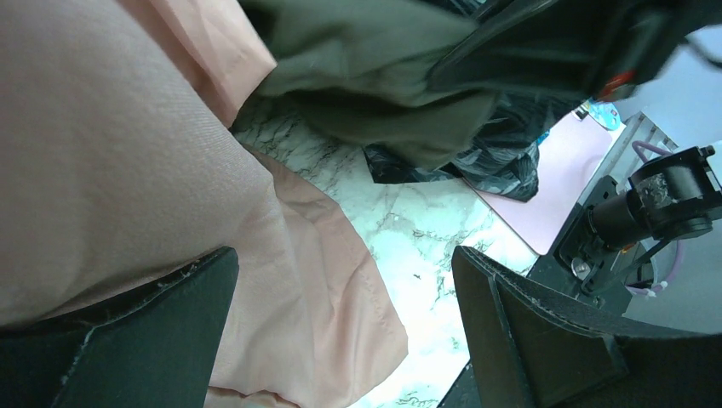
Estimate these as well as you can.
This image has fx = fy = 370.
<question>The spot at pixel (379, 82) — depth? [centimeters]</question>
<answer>21.2 cm.</answer>
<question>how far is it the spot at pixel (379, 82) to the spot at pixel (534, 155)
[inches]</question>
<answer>12.0 in.</answer>
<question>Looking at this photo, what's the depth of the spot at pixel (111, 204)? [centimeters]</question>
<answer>9.4 cm.</answer>
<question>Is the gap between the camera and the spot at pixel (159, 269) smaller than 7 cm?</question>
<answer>No.</answer>
